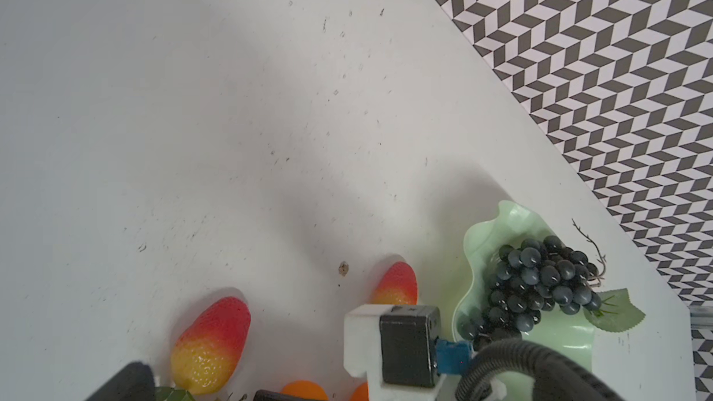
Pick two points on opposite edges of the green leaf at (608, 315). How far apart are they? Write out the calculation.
Real span ≈ 4.6 cm
Edge pixels: (594, 326), (630, 299)
Apparent span = √((630 - 594)² + (326 - 299)²) = 45 px
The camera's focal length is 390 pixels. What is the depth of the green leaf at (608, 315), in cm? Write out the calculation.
Distance from the camera = focal length · real span / apparent span = 390 · 4.6 / 45 = 39.9 cm
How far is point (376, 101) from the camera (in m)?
0.42
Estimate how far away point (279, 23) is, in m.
0.37
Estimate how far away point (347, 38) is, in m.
0.42
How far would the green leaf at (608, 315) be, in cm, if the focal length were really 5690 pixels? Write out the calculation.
Distance from the camera = focal length · real span / apparent span = 5690 · 4.6 / 45 = 581.6 cm
